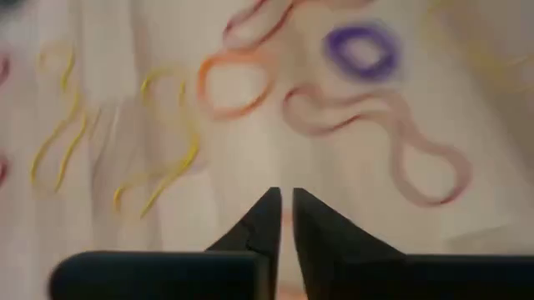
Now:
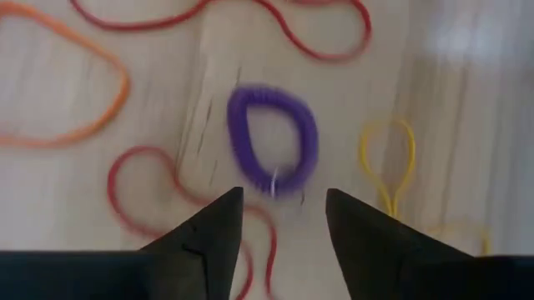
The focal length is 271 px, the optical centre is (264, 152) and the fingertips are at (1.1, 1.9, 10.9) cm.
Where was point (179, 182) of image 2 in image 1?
[322, 98]
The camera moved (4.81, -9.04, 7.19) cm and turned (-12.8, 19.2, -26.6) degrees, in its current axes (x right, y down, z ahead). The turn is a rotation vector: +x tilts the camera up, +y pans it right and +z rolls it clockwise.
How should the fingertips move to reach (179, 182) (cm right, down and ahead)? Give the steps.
Same point in image 1: (322, 98)
Lens distortion: small
Without the rotation = (322, 98) rotated by (12.8, -19.2, 26.6) degrees = (267, 48)
Disparity in y = 48 − 182 = -134 px
Pixels from centre = 48 − 152 = -104 px
Depth = (focal length × move down − pixels from centre × move ahead) ÷ disparity = (271 × (-9.04) − (-104) × 7.19) ÷ (-134) = (-2449.84 − (-747.76)) ÷ (-134) = -1702.08 ÷ (-134) = 12.7 cm
Right of the camera = (x − centre x) × depth ÷ focal length = (179 − 264) × 12.7 ÷ 271 = -4.0 cm
Down from the camera = (y − centre y) × depth ÷ focal length = (182 − 152) × 12.7 ÷ 271 = 1.4 cm
From the fingertips = (right, down, depth) − fingertips = (-4.0, 1.4, 12.7) − (1.1, 1.9, 10.9) = (-5.1, -0.5, 1.8) cm
Between the fingers? no
